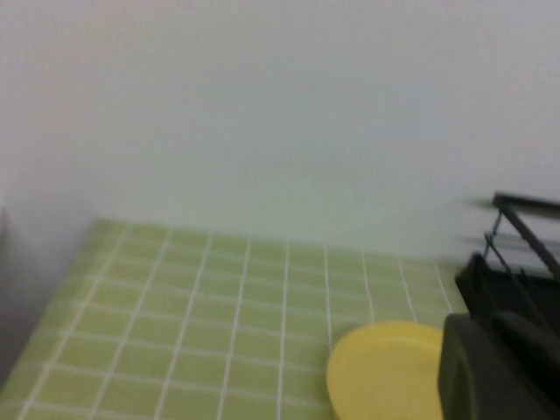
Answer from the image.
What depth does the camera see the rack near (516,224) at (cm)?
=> About 57.8 centimeters from the camera.
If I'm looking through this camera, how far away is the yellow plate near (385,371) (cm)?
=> About 52.1 centimeters from the camera.
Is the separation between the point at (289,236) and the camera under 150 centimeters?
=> yep
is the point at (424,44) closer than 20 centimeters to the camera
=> nope
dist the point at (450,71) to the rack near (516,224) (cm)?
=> Looks like 18.1 centimeters.
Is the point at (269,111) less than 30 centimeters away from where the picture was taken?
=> nope
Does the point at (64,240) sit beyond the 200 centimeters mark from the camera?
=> nope
